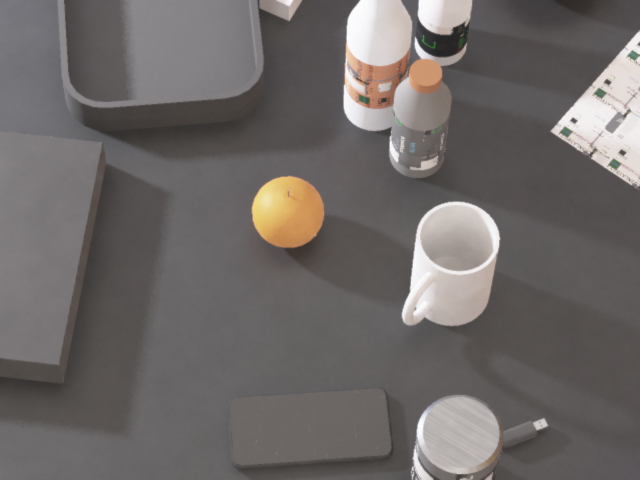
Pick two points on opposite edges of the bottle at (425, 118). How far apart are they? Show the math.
Actual span ≈ 5.1 cm
Edges: (393, 115), (448, 121)
Apparent span = √((448 - 393)² + (121 - 115)²) = 55 px
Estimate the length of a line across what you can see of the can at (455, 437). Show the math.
Actual span ≈ 7.4 cm
Edges: (416, 437), (503, 437)
Apparent span = 503 - 416 = 87 px
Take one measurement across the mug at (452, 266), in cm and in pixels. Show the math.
Actual span ≈ 7.1 cm
Edges: (414, 260), (492, 273)
Apparent span = √((492 - 414)² + (273 - 260)²) = 79 px
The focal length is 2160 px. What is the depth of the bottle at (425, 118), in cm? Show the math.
Depth = focal length · actual span / apparent span = 2160 · 5.1 / 55 = 200.3 cm
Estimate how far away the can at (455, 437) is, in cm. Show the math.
Depth = focal length · actual span / apparent span = 2160 · 7.4 / 87 = 183.7 cm
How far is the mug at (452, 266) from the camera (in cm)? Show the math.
Depth = focal length · actual span / apparent span = 2160 · 7.1 / 79 = 194.1 cm
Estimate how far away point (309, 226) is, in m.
2.01
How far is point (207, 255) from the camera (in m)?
2.04
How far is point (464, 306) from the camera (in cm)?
198.2
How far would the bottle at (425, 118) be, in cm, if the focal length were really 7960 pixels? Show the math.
Depth = focal length · actual span / apparent span = 7960 · 5.1 / 55 = 738.1 cm
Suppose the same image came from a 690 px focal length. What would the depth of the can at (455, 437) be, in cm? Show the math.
Depth = focal length · actual span / apparent span = 690 · 7.4 / 87 = 58.7 cm
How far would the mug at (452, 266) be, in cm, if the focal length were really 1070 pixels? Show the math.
Depth = focal length · actual span / apparent span = 1070 · 7.1 / 79 = 96.2 cm
